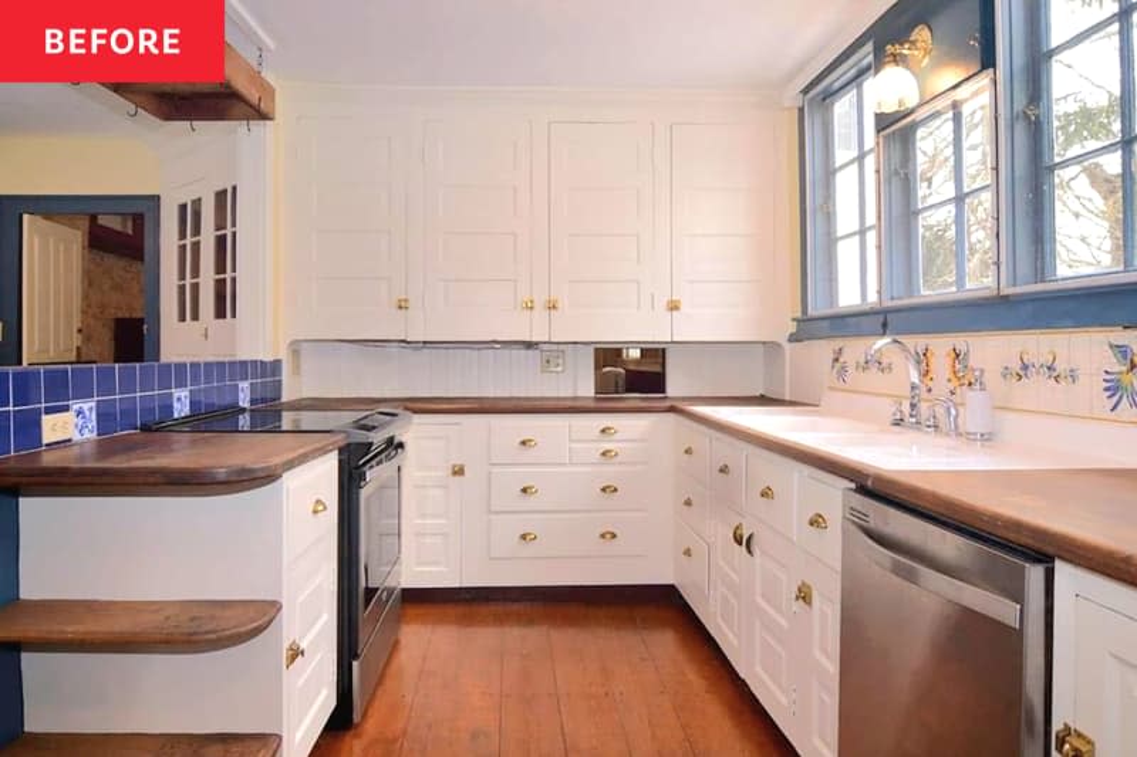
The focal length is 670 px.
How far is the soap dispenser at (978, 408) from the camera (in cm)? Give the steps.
Edges: (978, 367), (978, 440)
Real span ≈ 18.8 cm
Span in pixels = 440 - 367 = 73 px
Depth = focal length × real span / span in pixels = 670 × 18.8 / 73 = 172.5 cm
